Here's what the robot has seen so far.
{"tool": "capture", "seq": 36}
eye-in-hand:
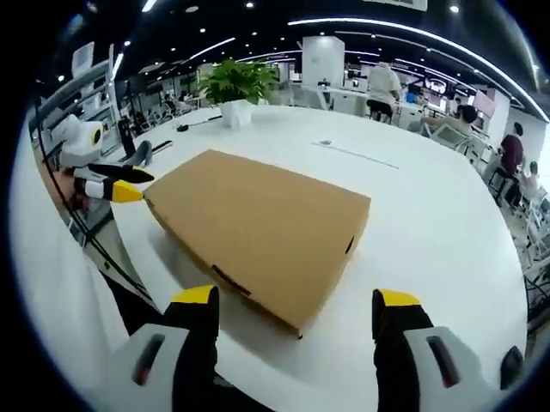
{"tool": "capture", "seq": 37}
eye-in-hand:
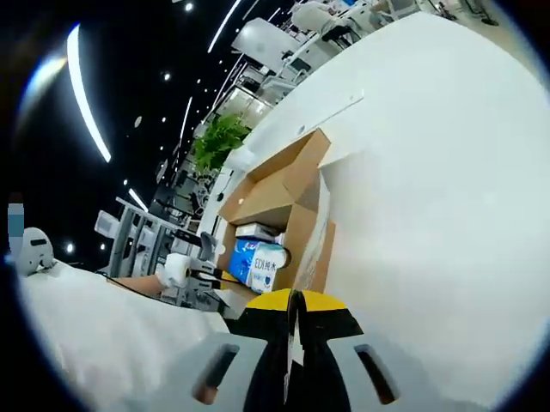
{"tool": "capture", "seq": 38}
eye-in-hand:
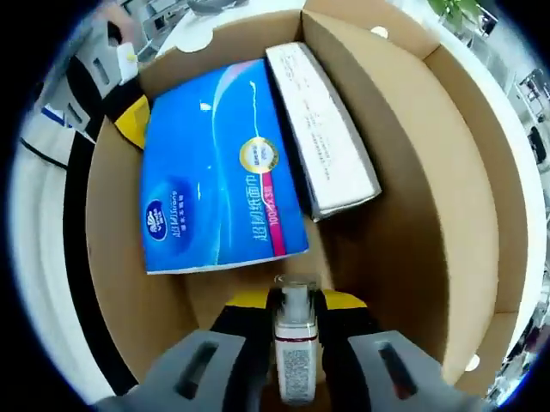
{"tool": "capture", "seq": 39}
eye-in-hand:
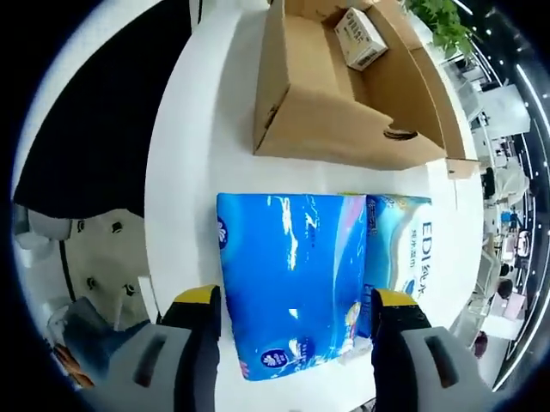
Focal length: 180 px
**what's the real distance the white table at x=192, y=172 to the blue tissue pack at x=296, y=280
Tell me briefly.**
Roughly 11.3 centimeters.

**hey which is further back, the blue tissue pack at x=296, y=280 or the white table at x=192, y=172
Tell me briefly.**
The white table, by depth.

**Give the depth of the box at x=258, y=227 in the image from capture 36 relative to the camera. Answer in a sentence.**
The box at x=258, y=227 in the image from capture 36 sits about 16.6 centimeters away.

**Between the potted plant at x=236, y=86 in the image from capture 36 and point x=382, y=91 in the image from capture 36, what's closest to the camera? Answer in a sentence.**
The potted plant at x=236, y=86 in the image from capture 36 is nearer the lens.

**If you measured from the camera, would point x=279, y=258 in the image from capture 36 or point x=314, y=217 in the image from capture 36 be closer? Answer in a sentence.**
Point x=279, y=258 in the image from capture 36 is closer to the camera.

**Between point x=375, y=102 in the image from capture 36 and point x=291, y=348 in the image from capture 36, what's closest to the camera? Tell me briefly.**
Closer: point x=291, y=348 in the image from capture 36

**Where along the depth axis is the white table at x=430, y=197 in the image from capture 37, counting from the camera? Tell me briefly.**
Approximately 17.7 centimeters.

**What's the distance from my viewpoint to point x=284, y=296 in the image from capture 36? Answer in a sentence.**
Point x=284, y=296 in the image from capture 36 sits about 11.9 centimeters away.

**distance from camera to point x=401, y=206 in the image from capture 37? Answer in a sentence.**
Its depth is about 20.9 centimeters.

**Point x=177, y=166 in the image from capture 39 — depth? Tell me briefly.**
12.5 centimeters or so.

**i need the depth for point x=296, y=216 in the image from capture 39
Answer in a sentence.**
It's about 9.6 centimeters away.

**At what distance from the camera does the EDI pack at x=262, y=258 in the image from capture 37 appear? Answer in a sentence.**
The depth is 31.1 centimeters.

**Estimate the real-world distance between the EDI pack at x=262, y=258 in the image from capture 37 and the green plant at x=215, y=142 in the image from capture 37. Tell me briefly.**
Estimated: 69.1 centimeters.

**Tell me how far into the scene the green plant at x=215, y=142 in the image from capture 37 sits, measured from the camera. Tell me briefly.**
77.2 centimeters from the camera.

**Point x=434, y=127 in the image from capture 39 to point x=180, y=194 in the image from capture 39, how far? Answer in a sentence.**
It comes to 23.7 centimeters.

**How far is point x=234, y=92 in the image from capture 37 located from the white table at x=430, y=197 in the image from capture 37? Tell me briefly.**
Approximately 648.1 centimeters.

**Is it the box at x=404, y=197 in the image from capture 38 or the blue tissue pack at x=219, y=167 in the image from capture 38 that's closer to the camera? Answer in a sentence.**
It looks like the box is nearer.

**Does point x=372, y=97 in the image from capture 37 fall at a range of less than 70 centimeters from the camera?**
yes

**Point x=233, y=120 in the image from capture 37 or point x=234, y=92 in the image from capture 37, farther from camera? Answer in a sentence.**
My answer is point x=234, y=92 in the image from capture 37.

